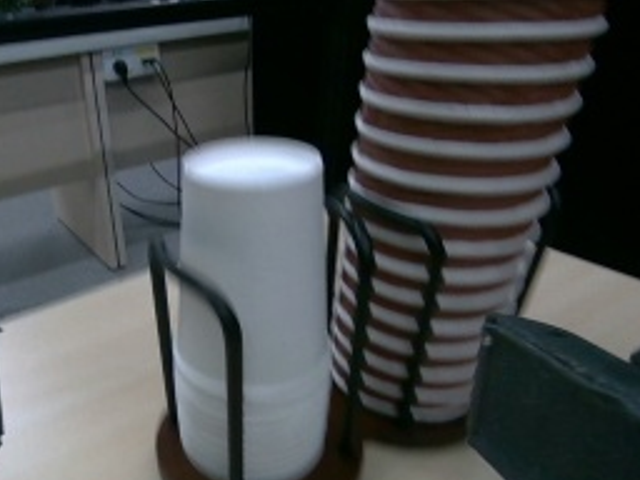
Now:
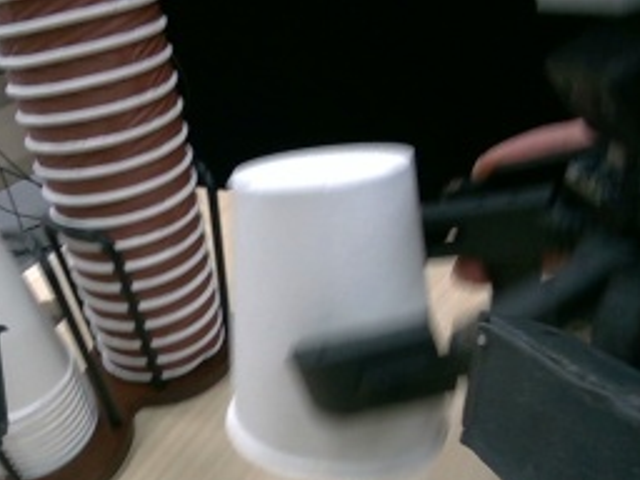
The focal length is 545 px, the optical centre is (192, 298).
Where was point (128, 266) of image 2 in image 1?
[444, 273]
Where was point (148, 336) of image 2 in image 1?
[418, 362]
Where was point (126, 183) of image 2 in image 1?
[485, 174]
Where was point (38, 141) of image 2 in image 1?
[389, 94]
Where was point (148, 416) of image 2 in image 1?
[379, 454]
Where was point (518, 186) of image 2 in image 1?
out of view
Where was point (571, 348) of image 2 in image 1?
on the gripper
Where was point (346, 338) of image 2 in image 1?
out of view
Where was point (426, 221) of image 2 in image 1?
out of view
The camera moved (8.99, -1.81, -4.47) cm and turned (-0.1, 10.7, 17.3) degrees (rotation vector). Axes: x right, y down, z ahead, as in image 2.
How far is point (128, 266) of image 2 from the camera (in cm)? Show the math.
Match in image 1: (444, 273)
Lens distortion: small
Without the rotation = (444, 273) rotated by (0.1, -10.7, -17.3) degrees = (313, 219)
Shift in x = 313 - 128 = 185 px
Pixels from centre = 313 - 192 = 121 px
Depth = (focal length * move right - pixels from centre * move ahead) / shift = (545 * 8.99 - 121 * (-4.47)) / 185 = (4899.55 - (-540.87)) / 185 = 5440.42 / 185 = 29.4 cm
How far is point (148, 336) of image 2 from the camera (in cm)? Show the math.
Match in image 1: (418, 362)
Lens distortion: small
Without the rotation = (418, 362) rotated by (0.1, -10.7, -17.3) degrees = (315, 306)
Shift in x = 315 - 148 = 167 px
Pixels from centre = 315 - 192 = 123 px
Depth = (focal length * move right - pixels from centre * move ahead) / shift = (545 * 8.99 - 123 * (-4.47)) / 167 = (4899.55 - (-549.81)) / 167 = 5449.36 / 167 = 32.6 cm
